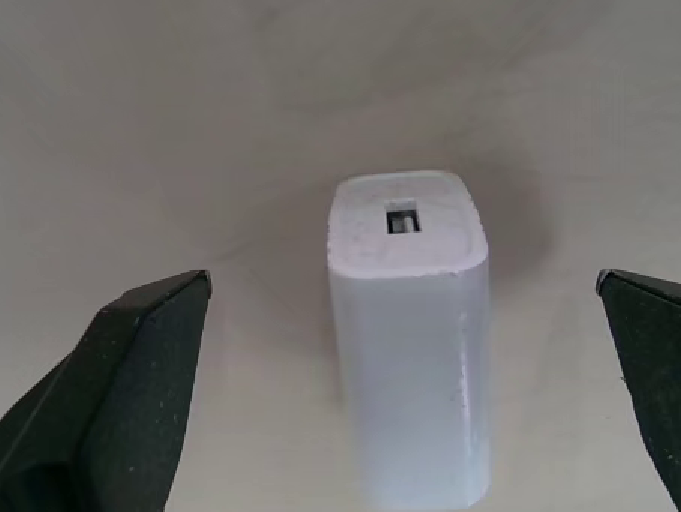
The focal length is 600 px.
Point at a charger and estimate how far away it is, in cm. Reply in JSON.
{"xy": [407, 334], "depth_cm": 9.3}
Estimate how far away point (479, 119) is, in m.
0.112
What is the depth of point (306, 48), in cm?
10.6
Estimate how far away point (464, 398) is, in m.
0.098
